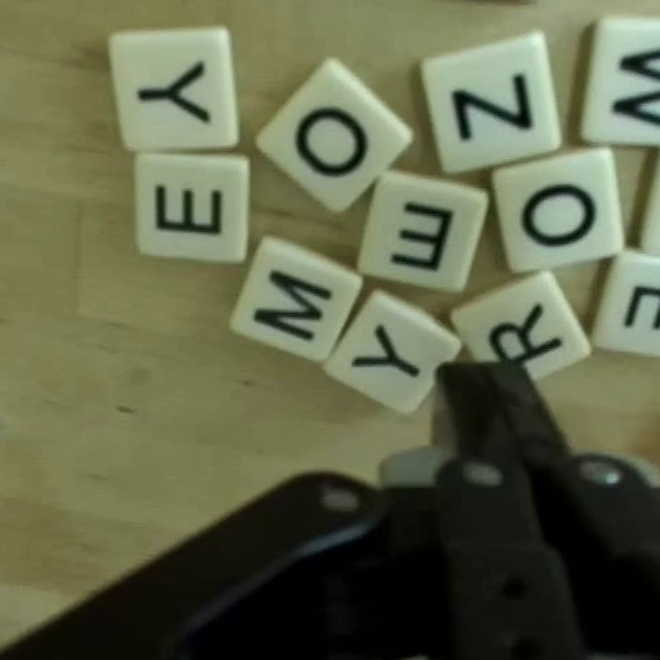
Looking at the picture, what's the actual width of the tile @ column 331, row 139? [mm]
19 mm
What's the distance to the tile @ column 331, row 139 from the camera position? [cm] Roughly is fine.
16 cm
